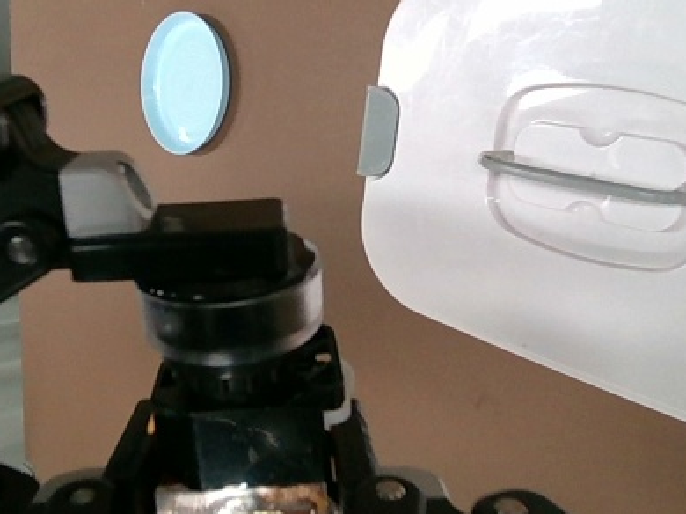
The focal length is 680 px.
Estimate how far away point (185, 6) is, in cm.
90.3
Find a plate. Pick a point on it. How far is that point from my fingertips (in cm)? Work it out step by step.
Where the fingertips would meet: pixel (249, 433), depth ≈ 16.4 cm
Plate: pixel (187, 76), depth ≈ 88.8 cm
Ahead = object depth - fingertip depth = 88.8 - 16.4 = 72.4 cm
Right of the fingertips ≈ -12.9 cm
Down from the fingertips ≈ -20.2 cm
Distance = sqrt(ahead^2 + right^2 + down^2) = sqrt(72.4^2 + (-12.9)^2 + (-20.2)^2) = 76.3 cm
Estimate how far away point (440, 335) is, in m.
0.638
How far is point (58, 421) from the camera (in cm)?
126.4
